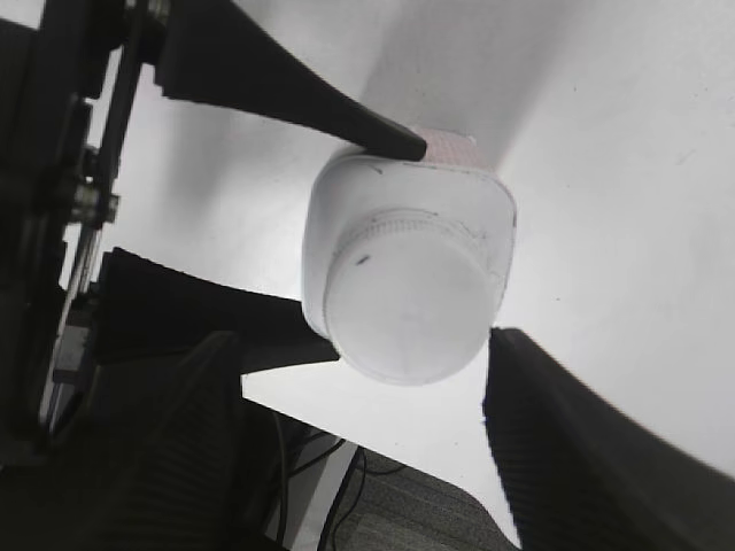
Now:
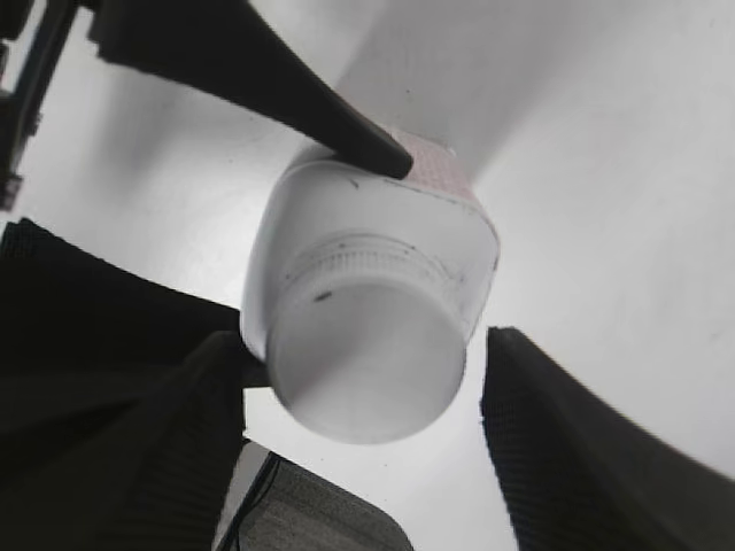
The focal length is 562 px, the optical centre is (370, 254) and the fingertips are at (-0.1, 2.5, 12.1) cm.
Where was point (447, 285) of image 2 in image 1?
[471, 242]
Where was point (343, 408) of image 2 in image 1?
[392, 351]
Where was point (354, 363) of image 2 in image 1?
[396, 312]
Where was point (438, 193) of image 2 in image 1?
[452, 167]
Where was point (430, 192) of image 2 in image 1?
[445, 167]
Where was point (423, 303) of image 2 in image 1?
[447, 255]
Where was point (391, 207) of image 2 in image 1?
[412, 184]
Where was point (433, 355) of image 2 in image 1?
[463, 298]
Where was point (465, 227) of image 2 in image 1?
[480, 193]
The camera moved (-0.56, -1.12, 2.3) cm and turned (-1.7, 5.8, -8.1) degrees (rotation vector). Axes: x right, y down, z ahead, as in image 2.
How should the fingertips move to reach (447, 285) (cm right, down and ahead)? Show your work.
Same point in image 1: (471, 242)
Lens distortion: small
Corrected for the turn = (471, 242) rotated by (1.7, -5.8, 8.1) degrees = (415, 236)
Parallax in y = 236 - 285 = -49 px
Pixels from centre = 236 - 254 = -18 px
Depth = (focal length * move down - pixels from centre * move ahead) / parallax = (562 * (-1.12) - (-18) * 2.3) / (-49) = (-629.44 - (-41.4)) / (-49) = -588.04 / (-49) = 12.0 cm
Right of the camera = (x - centre x) * depth / focal length = (447 - 370) * 12.0 / 562 = 1.6 cm
Down from the camera = (y - centre y) * depth / focal length = (285 - 254) * 12.0 / 562 = 0.7 cm
From the fingertips = (right, down, depth) - fingertips = (1.6, 0.7, 12.0) - (-0.1, 2.5, 12.1) = (1.7, -1.8, -0.1) cm
Would closing now pinch that exact spot? maybe
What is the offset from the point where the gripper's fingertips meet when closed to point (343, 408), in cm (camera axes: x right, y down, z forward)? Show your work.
Same point in image 1: (392, 351)
Lens distortion: small
Corrected for the turn = (392, 351) rotated by (1.7, -5.8, 8.1) degrees = (323, 332)
Parallax in y = 332 - 408 = -76 px
Pixels from centre = 332 - 254 = 78 px
Depth = (focal length * move down - pixels from centre * move ahead) / parallax = (562 * (-1.12) - 78 * 2.3) / (-76) = (-629.44 - 179.4) / (-76) = -808.84 / (-76) = 10.6 cm
Right of the camera = (x - centre x) * depth / focal length = (343 - 370) * 10.6 / 562 = -0.5 cm
Down from the camera = (y - centre y) * depth / focal length = (408 - 254) * 10.6 / 562 = 2.9 cm
From the fingertips = (right, down, depth) - fingertips = (-0.5, 2.9, 10.6) - (-0.1, 2.5, 12.1) = (-0.4, 0.4, -1.5) cm
Would closing now pinch that exact spot? yes
